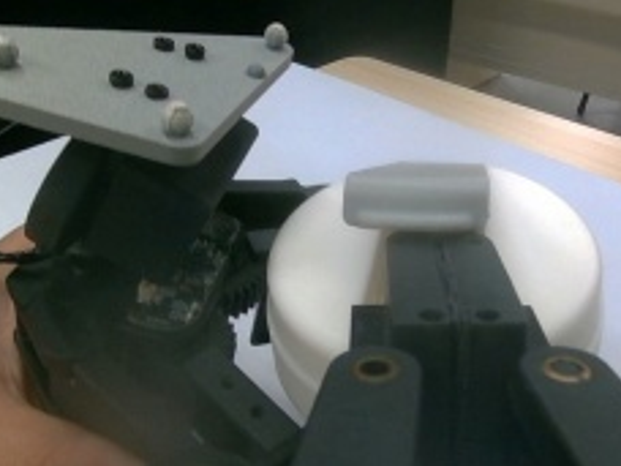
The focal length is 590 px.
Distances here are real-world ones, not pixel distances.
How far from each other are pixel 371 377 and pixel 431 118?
40.3cm

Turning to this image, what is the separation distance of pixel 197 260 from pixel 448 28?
1.377m

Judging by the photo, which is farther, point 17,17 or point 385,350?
point 17,17

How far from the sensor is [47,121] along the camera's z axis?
10.9cm

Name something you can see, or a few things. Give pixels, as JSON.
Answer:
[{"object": "round white container", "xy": [513, 249]}]

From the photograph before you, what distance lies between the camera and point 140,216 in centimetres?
12.5

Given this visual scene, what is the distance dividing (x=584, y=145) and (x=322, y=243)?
0.380m

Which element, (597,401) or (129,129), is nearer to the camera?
(597,401)

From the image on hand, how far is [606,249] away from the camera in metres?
0.303

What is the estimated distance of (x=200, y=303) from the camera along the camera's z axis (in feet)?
0.481

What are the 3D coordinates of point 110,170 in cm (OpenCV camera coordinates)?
(-3.9, -1.2, 12.2)

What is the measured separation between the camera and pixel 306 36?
1.034 meters

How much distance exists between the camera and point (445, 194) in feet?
0.365

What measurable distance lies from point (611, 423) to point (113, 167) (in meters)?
0.100

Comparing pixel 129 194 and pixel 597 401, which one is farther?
pixel 129 194

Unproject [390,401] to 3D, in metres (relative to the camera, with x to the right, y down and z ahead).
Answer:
(0.009, 0.018, 0.064)

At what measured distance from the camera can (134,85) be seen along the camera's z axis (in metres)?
0.121

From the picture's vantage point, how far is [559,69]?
1489 millimetres
